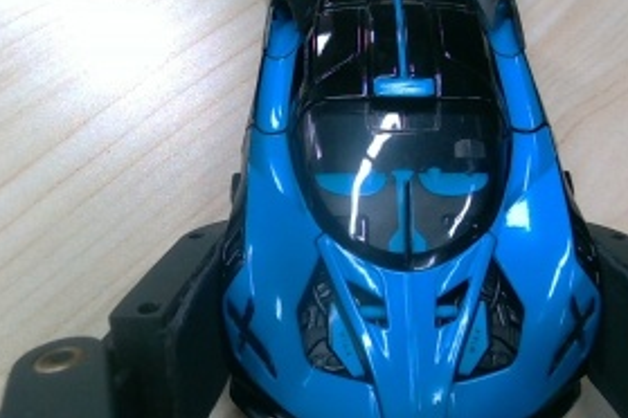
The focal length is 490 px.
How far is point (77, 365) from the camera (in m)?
0.058
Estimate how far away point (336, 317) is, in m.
0.076
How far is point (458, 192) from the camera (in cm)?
8.4
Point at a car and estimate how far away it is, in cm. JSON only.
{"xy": [413, 306], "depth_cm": 7.6}
